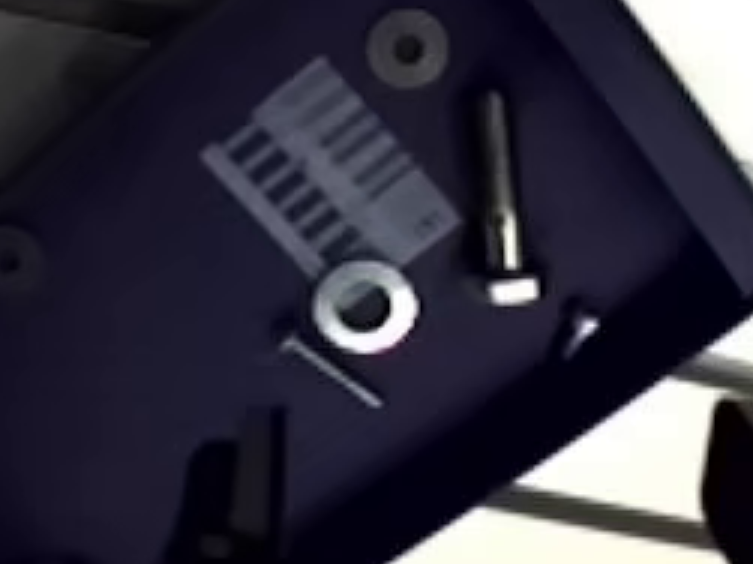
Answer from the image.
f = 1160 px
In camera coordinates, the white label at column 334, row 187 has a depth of 26 centimetres.
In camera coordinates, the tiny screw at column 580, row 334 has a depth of 27 centimetres.
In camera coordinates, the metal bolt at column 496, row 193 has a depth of 25 centimetres.
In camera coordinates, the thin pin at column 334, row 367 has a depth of 27 centimetres.
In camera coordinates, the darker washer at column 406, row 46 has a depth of 24 centimetres.
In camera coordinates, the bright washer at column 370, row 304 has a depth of 27 centimetres.
